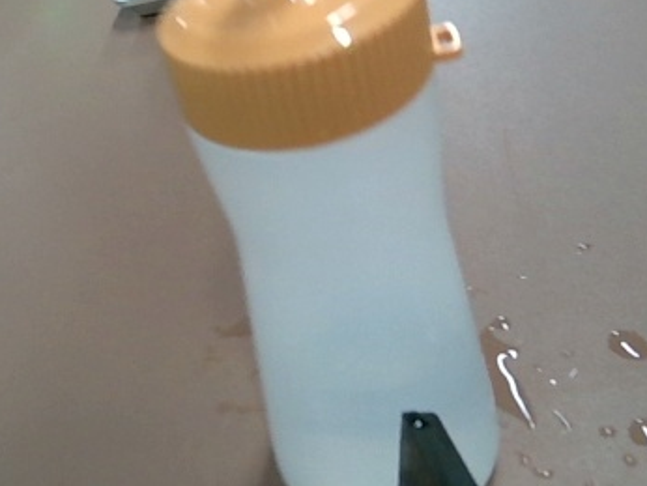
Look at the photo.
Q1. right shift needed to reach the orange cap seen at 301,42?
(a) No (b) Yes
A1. b

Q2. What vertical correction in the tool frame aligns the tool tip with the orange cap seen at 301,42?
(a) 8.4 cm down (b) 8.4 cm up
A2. b

